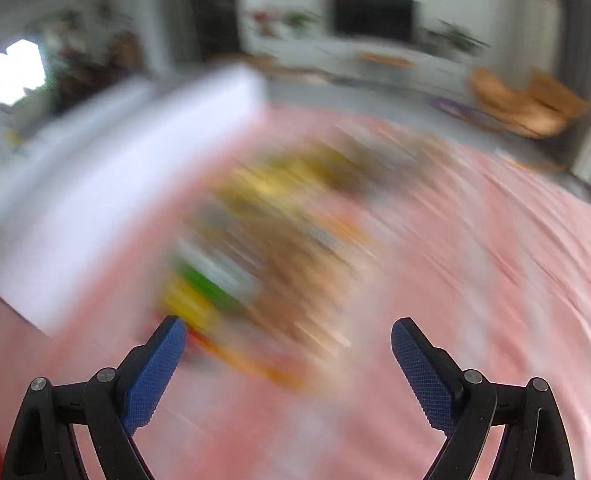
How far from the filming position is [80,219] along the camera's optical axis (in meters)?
0.214

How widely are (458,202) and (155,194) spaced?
376mm

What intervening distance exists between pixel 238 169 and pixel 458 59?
2737 millimetres

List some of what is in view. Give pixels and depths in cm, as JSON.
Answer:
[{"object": "white box wall", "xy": [114, 199], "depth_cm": 25.1}]

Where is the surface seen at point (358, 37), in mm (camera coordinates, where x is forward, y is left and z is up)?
(2075, -646, 2005)

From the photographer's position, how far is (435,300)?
0.667 ft

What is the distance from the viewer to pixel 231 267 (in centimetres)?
20.9

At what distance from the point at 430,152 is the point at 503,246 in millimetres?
185

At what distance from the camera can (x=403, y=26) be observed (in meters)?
1.810

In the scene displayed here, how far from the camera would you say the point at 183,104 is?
0.292 metres

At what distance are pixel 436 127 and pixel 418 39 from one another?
1176mm

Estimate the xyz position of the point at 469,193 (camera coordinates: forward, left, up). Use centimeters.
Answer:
(29.5, -22.7, 6.1)

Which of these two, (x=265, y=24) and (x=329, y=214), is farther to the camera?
(x=265, y=24)

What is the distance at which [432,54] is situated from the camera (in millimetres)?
1850

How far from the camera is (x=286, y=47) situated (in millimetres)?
2290

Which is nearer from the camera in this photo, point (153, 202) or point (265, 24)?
point (153, 202)

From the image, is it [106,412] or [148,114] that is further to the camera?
[148,114]

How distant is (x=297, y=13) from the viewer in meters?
2.063
